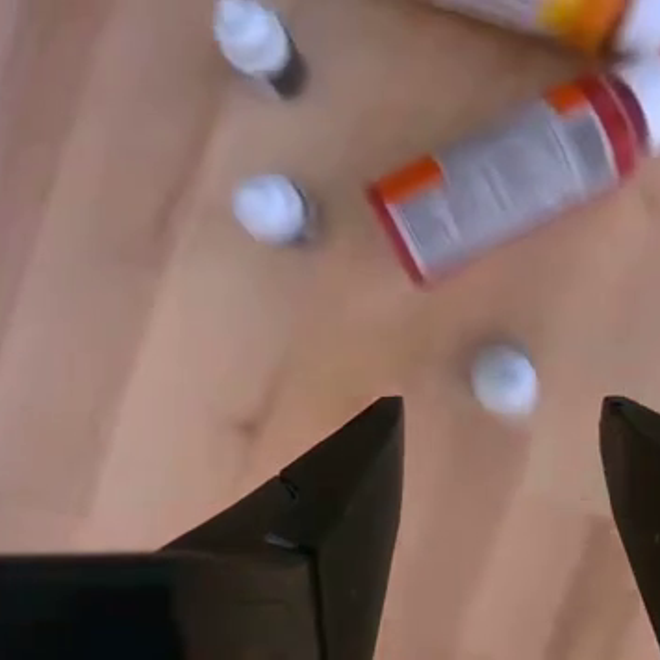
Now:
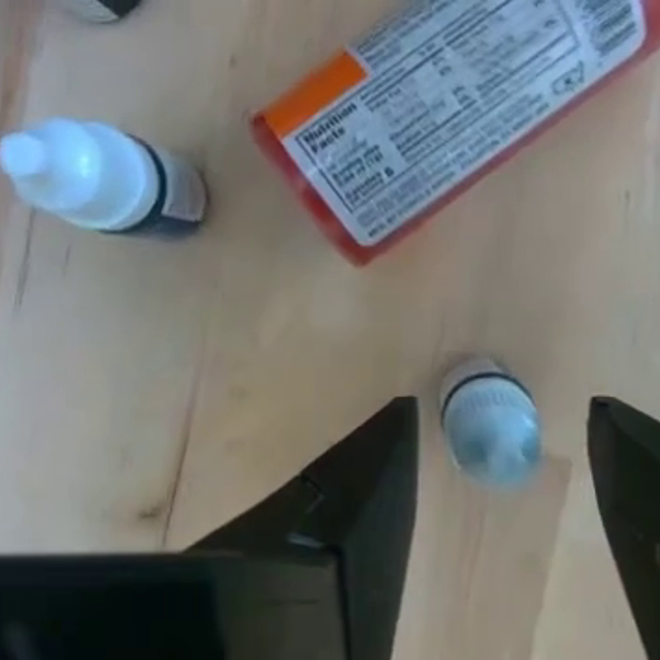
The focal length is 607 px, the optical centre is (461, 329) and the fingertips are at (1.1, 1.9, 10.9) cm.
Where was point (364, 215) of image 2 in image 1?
[428, 258]
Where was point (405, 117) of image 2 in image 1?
[463, 206]
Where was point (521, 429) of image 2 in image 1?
[525, 383]
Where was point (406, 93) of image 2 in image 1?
[466, 191]
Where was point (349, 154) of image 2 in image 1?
[425, 222]
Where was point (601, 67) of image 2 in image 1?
[588, 194]
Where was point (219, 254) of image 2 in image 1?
[322, 261]
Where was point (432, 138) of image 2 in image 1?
[478, 221]
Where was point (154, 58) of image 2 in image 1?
[303, 131]
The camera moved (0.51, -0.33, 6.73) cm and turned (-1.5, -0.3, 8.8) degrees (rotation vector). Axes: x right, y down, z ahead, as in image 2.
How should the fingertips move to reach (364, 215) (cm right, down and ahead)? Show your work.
Match in image 1: (428, 258)
Lens distortion: small
With the camera's turn undone = (428, 258) rotated by (1.5, 0.3, -8.8) degrees = (419, 248)
Disparity in x = 419 − 364 = 55 px
Pixels from centre = 419 − 461 = -42 px
Depth = (focal length × move right − pixels from centre × move ahead) ÷ disparity = (607 × 0.51 − (-42) × 6.73) ÷ 55 = (309.57 − (-282.66)) ÷ 55 = 592.23 ÷ 55 = 10.8 cm
Right of the camera = (x − centre x) × depth ÷ focal length = (364 − 461) × 10.8 ÷ 607 = -1.7 cm
Down from the camera = (y − centre y) × depth ÷ focal length = (215 − 329) × 10.8 ÷ 607 = -2.0 cm
Offset = (right, down, depth) − fingertips = (-1.7, -2.0, 10.8) − (1.1, 1.9, 10.9) = (-2.8, -3.9, -0.1) cm
If I closed now, would that point be between the fingertips? no
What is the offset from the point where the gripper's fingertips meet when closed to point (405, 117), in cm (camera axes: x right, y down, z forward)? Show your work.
Match in image 1: (463, 206)
Lens distortion: small
With the camera's turn undone = (463, 206) rotated by (1.5, 0.3, -8.8) degrees = (446, 190)
Disparity in y = 190 − 117 = 73 px
Pixels from centre = 190 − 329 = -139 px
Depth = (focal length × move down − pixels from centre × move ahead) ÷ disparity = (607 × (-0.33) − (-139) × 6.73) ÷ 73 = (-200.31 − (-935.47)) ÷ 73 = 735.16 ÷ 73 = 10.1 cm
Right of the camera = (x − centre x) × depth ÷ focal length = (405 − 461) × 10.1 ÷ 607 = -0.9 cm
Down from the camera = (y − centre y) × depth ÷ focal length = (117 − 329) × 10.1 ÷ 607 = -3.5 cm
Offset = (right, down, depth) − fingertips = (-0.9, -3.5, 10.1) − (1.1, 1.9, 10.9) = (-2.0, -5.4, -0.8) cm
If I closed now, would that point be between the fingertips? no
